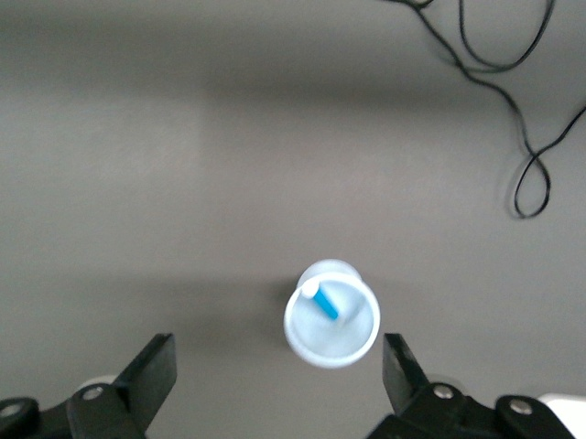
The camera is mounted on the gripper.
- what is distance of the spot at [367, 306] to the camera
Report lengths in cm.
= 36.5
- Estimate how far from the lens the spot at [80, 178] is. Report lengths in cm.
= 43.7
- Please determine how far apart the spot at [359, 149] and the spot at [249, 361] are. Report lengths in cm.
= 29.4
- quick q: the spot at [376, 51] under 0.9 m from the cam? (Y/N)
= Y
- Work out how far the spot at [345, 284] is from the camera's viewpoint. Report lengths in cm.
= 40.9
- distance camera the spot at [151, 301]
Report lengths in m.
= 0.442
